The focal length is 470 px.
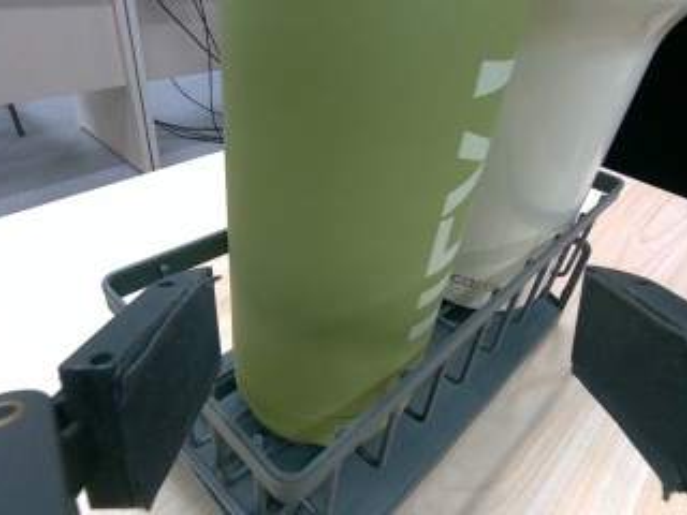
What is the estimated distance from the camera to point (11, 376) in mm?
239

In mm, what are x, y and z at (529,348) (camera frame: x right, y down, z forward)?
(106, 52, 262)

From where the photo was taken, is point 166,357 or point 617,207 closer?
point 166,357

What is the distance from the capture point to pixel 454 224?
0.119 meters

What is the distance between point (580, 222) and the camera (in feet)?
0.667

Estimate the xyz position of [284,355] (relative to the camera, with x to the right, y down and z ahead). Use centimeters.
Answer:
(-1.7, 2.8, 13.5)

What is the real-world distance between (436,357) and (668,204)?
441mm

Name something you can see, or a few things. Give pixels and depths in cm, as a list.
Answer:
- green bottle (357, 202): 10.2 cm

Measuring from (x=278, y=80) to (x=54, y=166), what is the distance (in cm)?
201.1

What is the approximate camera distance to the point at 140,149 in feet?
5.657

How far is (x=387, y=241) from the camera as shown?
0.109m

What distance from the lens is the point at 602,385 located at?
8.6cm

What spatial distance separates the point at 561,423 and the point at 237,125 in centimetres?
22.4

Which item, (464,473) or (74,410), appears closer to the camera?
(74,410)

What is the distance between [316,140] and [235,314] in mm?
76

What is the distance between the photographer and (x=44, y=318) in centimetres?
27.3

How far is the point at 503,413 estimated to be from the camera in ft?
0.793

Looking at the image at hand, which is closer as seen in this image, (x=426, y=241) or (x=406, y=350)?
(x=426, y=241)
